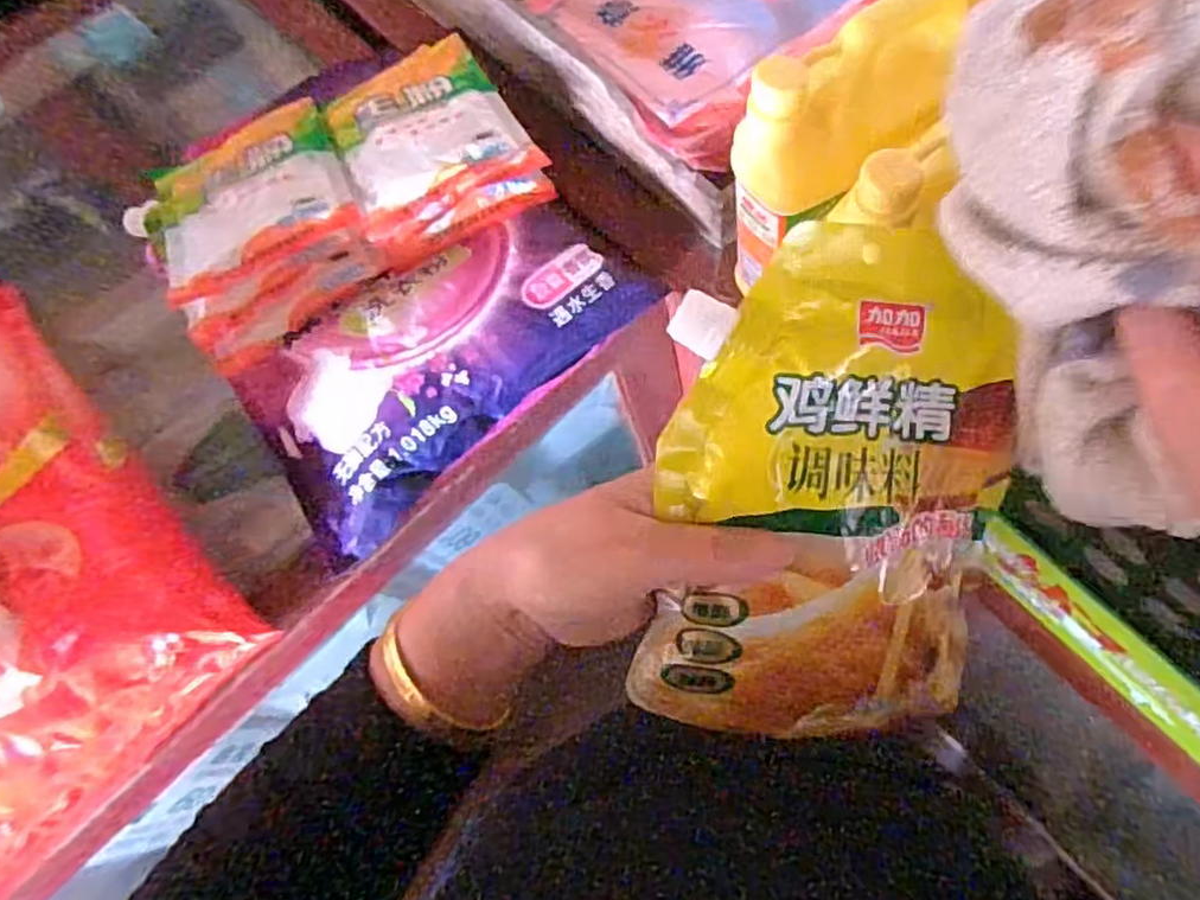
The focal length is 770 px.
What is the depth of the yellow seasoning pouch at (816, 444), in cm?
30.3
